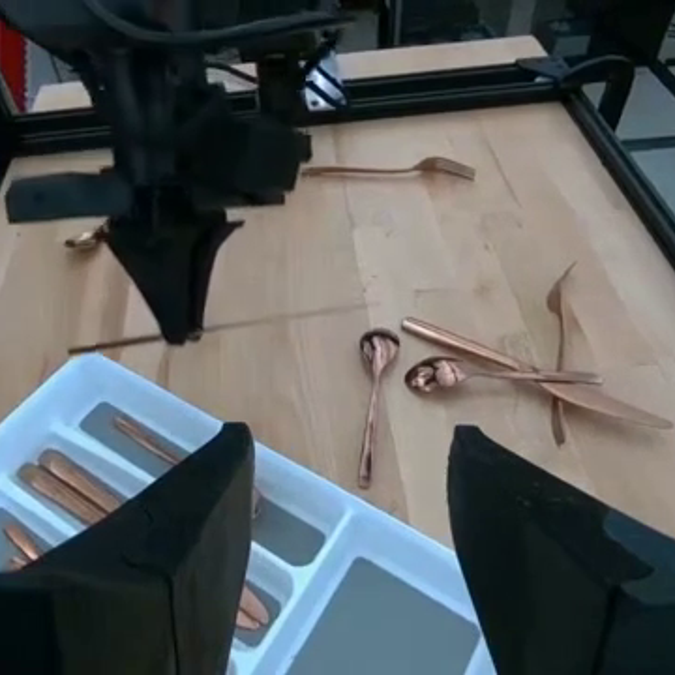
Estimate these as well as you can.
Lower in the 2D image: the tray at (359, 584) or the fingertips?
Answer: The tray at (359, 584) is lower in the 2D image.
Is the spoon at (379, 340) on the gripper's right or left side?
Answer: Going by the photo, right.
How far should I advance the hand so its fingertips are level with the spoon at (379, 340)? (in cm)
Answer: 41.7 centimetres.
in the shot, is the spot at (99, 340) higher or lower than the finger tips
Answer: The spot at (99, 340) is higher in the shot.
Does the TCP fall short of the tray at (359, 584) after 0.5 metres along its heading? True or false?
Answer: false
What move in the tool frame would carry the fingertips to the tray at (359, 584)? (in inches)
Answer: You'd move 1.4 inches to the right, 9.7 inches down and 9.2 inches forward.
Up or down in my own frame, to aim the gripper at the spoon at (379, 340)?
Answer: You'd move down.
